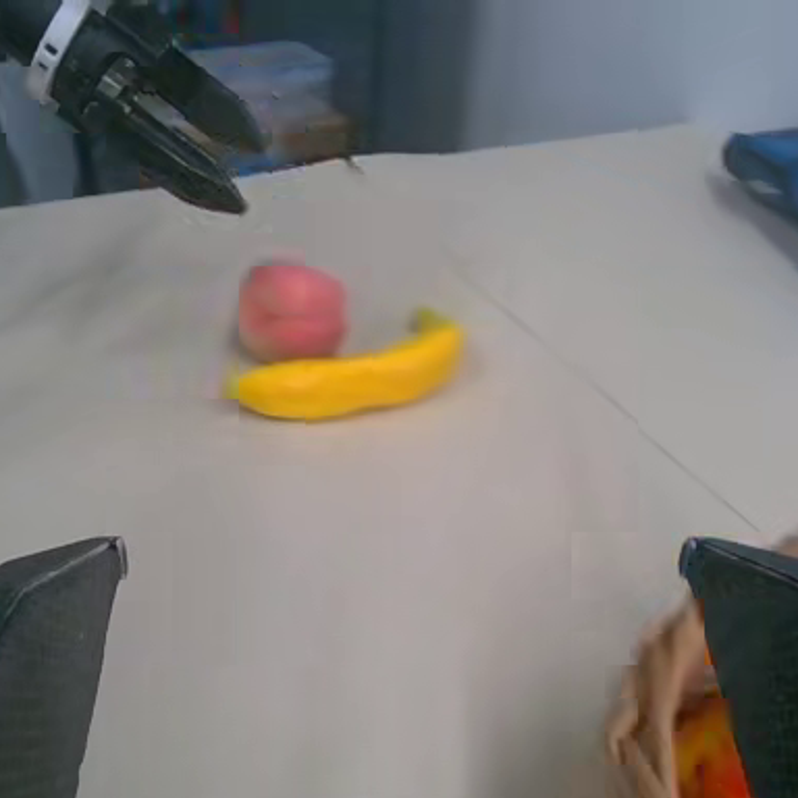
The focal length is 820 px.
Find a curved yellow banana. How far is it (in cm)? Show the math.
Position in the image: (341, 385)
Endpoints: (257, 411), (463, 339)
Size in pixels = sqrt((463 - 257)^2 + (411 - 339)^2) = 218 px
Physical size: about 12.2 cm
Depth = focal length * physical size / size in pixels = 820 * 12.2 / 218 = 45.9 cm
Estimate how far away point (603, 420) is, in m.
0.451
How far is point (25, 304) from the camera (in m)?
0.490
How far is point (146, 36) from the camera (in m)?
0.384
